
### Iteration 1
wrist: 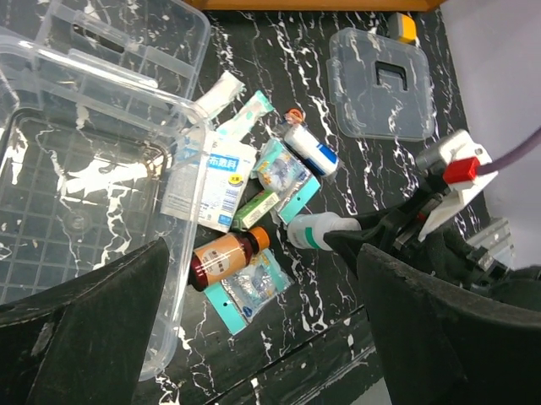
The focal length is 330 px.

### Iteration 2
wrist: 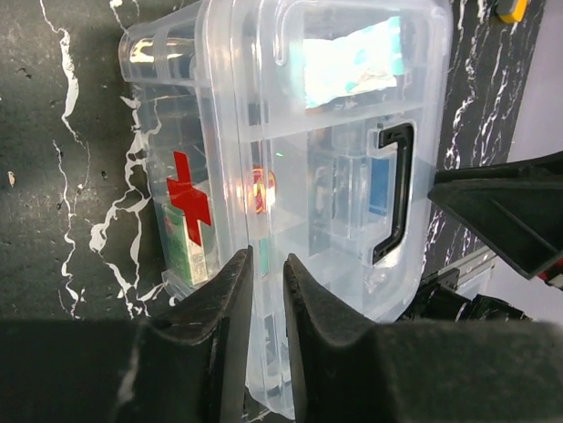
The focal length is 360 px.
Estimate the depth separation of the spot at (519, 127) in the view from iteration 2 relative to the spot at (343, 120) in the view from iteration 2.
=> approximately 20.3 inches
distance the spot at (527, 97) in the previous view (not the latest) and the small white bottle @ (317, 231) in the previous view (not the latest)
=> approximately 22.4 inches
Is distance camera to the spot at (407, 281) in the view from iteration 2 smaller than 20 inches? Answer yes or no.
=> yes
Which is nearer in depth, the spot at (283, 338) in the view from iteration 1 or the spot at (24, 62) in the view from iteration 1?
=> the spot at (24, 62) in the view from iteration 1
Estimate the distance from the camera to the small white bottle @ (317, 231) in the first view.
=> approximately 15.3 inches
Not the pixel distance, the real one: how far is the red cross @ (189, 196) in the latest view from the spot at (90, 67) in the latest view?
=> approximately 3.9 inches
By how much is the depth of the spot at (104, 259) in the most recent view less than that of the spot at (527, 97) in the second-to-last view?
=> 15.3 inches
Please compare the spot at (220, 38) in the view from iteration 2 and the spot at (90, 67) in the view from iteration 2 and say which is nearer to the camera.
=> the spot at (220, 38) in the view from iteration 2
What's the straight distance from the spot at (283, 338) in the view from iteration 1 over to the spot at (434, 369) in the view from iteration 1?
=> approximately 15.0 inches
